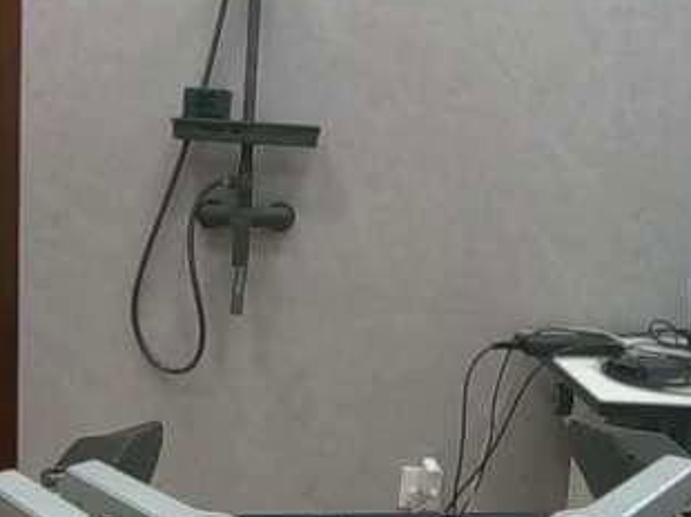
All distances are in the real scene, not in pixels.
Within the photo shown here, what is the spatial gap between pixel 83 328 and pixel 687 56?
1283 mm

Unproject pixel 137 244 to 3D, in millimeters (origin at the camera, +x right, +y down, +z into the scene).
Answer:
(-401, -30, 1540)

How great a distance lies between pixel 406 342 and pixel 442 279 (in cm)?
14.2

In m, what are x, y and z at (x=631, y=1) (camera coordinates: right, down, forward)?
(0.548, -0.496, 1.551)

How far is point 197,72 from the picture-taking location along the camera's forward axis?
150.3cm

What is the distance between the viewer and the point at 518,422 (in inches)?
64.06

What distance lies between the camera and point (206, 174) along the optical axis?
1.530 meters

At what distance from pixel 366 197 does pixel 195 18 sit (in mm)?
470

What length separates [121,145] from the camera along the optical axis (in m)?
1.511

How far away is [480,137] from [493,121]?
0.039 meters

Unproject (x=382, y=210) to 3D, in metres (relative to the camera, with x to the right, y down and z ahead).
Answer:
(0.070, -0.095, 1.570)

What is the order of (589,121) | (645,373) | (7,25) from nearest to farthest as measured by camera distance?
(7,25)
(645,373)
(589,121)

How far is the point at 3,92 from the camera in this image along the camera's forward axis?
0.799 meters

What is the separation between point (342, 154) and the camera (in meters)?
1.549

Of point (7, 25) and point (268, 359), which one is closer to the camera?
point (7, 25)

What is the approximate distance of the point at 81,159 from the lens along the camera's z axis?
1509 millimetres

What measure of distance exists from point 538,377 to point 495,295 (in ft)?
0.582

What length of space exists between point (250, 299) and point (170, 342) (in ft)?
0.582

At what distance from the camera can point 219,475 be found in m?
1.622

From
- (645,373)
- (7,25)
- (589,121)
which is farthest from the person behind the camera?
(589,121)

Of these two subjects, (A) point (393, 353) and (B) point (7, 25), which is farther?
(A) point (393, 353)

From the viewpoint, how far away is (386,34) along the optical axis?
152.3cm

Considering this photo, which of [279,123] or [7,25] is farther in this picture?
[279,123]
